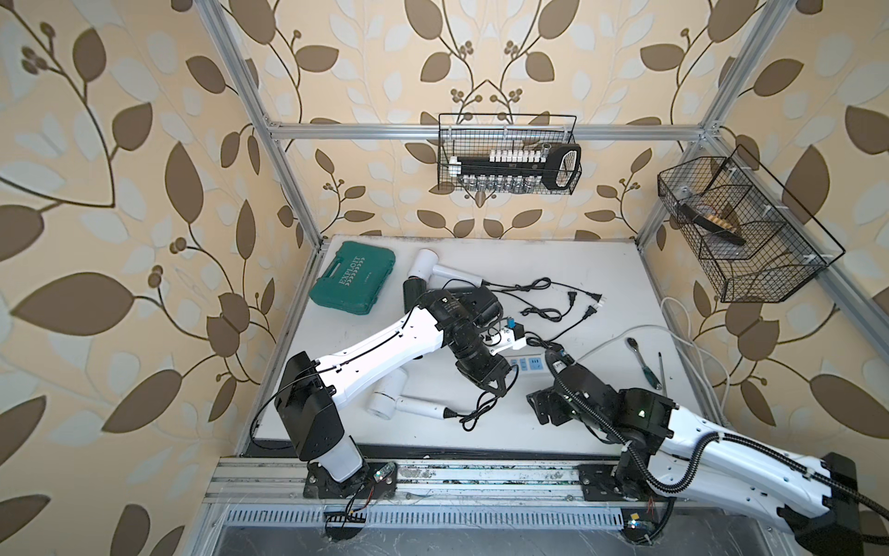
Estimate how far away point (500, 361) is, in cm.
62.1
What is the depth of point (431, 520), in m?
0.71
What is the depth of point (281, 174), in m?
1.02
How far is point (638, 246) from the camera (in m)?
1.24
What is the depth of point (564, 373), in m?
0.60
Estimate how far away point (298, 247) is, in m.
1.18
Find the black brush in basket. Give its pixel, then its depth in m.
(721, 228), 0.753 m
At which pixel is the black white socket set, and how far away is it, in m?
(554, 166), 0.848 m
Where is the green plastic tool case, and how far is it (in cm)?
(353, 281), 105.4 cm
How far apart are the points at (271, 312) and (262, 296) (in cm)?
5.8
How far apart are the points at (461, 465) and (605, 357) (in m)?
0.48
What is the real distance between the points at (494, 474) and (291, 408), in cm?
50.5
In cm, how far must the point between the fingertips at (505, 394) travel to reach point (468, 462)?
21.8
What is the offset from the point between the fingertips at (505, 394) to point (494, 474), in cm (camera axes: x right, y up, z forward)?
-1.5, -20.5, 7.5
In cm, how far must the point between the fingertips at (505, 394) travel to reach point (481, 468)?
22.1
